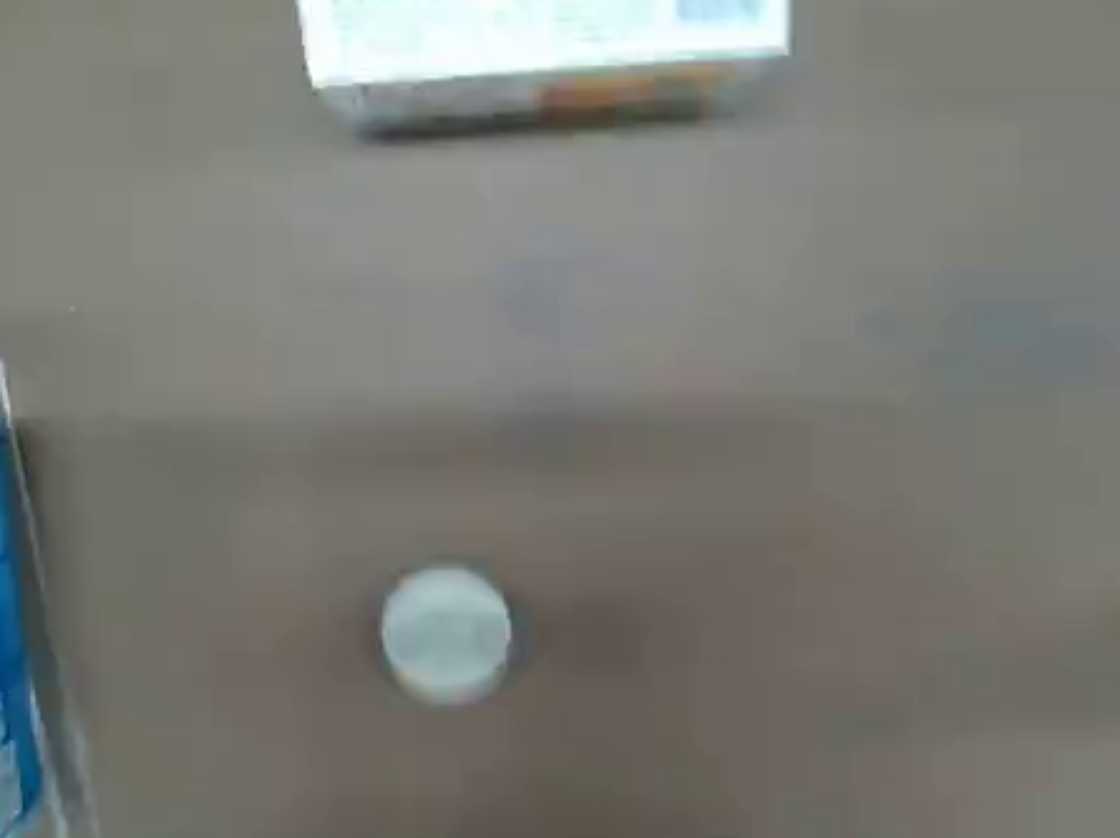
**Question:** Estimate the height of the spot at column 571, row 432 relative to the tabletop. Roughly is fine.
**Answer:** It's 0cm up.

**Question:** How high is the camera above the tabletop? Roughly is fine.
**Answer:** The camera is at 44cm.

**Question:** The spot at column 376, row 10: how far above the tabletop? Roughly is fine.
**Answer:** Its height is 9cm.

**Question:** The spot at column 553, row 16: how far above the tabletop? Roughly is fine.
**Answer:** Its height is 10cm.

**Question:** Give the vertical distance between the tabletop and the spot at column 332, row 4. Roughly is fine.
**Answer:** It's 9cm up.

